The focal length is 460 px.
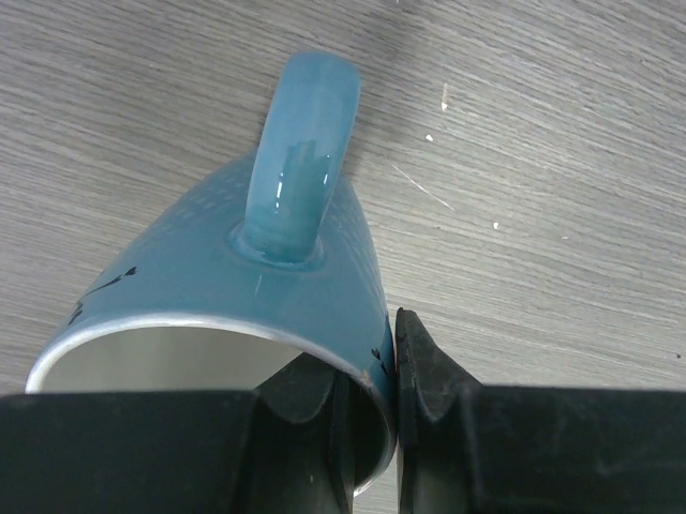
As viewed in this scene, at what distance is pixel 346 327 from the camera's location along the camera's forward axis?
0.313 feet

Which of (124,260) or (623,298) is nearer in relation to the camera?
(124,260)

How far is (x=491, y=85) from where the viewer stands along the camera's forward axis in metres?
0.181

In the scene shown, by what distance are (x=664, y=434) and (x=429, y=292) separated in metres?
0.212

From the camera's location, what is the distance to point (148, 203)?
0.218 m

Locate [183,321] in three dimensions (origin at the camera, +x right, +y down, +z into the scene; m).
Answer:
(-0.028, 0.012, 0.085)

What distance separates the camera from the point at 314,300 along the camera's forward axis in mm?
94

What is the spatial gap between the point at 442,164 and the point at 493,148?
23 millimetres

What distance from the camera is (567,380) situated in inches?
10.80

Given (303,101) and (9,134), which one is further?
(9,134)

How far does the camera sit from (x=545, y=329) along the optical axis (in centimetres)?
25.4

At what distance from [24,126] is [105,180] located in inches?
1.37

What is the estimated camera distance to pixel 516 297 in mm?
241

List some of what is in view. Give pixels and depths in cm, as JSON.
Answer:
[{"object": "glossy teal-blue ceramic mug", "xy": [251, 283], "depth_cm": 9.1}, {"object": "grey wood-grain table", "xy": [626, 161], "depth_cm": 19.7}]

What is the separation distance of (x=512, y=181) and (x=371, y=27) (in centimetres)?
9.0

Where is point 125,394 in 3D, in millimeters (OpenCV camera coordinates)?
(-16, 10, 36)

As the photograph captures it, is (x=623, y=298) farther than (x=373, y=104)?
Yes

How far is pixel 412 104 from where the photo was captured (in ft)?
0.614
